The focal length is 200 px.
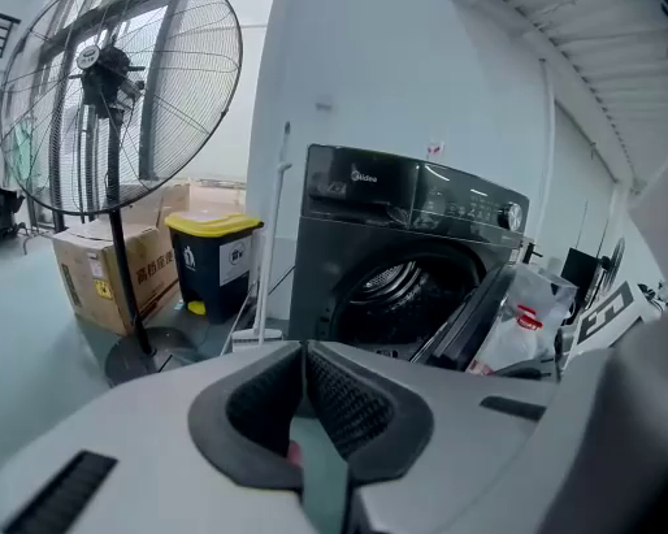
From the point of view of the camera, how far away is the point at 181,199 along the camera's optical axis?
3.161ft

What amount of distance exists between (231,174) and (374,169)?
1.309 metres

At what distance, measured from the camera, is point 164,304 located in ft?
3.109

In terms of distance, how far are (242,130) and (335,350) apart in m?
1.548

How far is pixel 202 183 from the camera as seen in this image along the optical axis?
1.208m

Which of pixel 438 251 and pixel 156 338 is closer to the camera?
pixel 438 251

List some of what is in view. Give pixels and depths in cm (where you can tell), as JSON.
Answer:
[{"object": "cardboard box", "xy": [112, 277]}, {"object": "machine", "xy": [408, 255], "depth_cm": 40.4}]

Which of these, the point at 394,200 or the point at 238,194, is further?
the point at 238,194

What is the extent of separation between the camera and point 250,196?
3.204ft

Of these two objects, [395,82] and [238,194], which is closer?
[395,82]

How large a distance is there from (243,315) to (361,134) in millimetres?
1191

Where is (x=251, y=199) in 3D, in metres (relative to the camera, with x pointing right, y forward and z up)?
(-0.452, 0.983, 0.373)

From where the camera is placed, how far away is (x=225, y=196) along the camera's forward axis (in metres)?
1.283

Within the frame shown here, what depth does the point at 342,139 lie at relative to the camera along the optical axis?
95.9 cm

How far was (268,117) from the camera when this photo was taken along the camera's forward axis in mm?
826

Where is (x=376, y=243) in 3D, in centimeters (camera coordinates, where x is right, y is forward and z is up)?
(8.3, 38.7, 4.5)

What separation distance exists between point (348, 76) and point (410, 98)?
15.03 inches

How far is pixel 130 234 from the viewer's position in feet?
2.094
